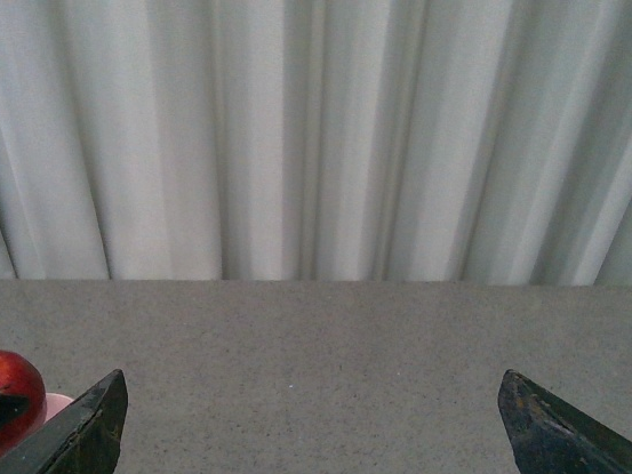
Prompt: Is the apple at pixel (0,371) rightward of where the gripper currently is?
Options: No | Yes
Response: No

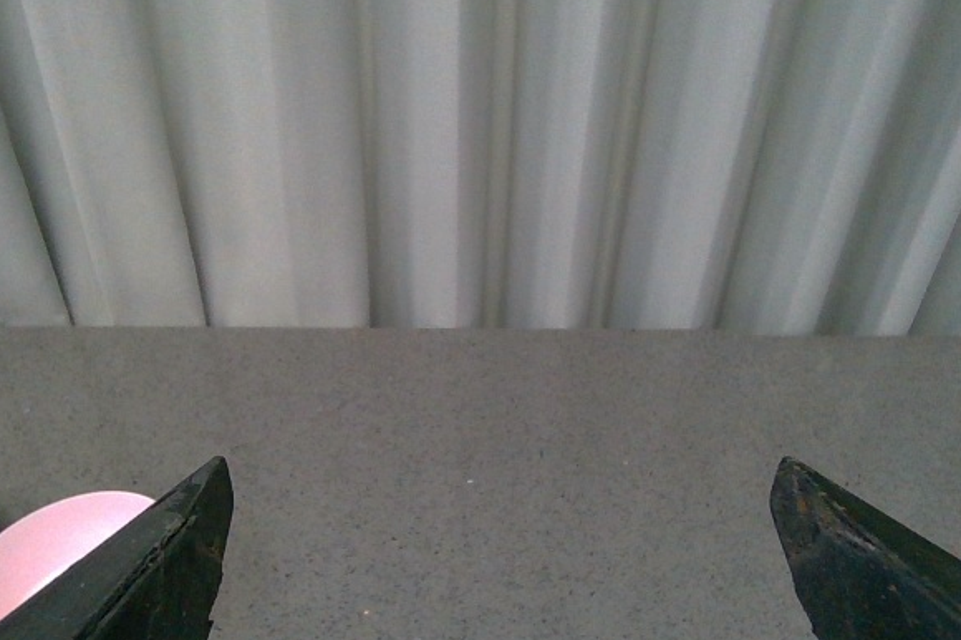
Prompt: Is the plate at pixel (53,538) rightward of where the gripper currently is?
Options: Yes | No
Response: No

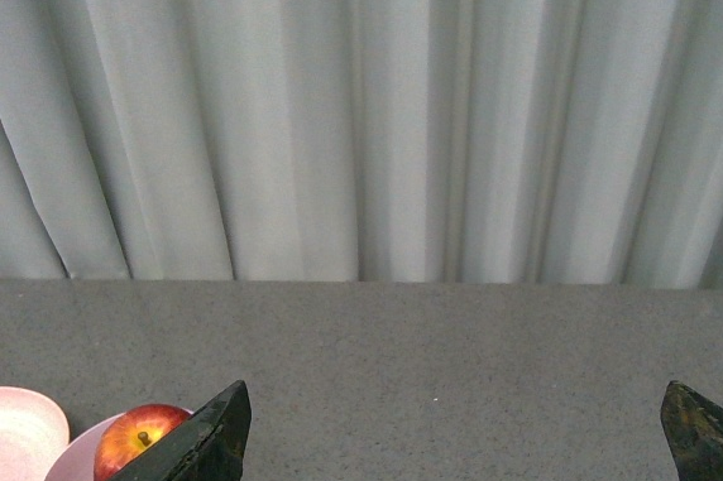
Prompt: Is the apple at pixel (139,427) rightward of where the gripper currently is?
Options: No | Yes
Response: No

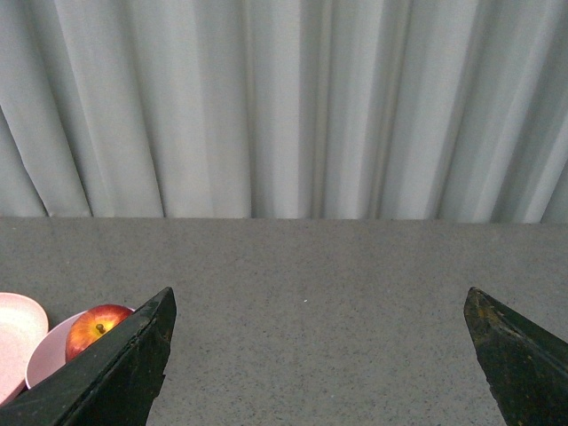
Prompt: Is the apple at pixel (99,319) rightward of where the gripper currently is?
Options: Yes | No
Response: No

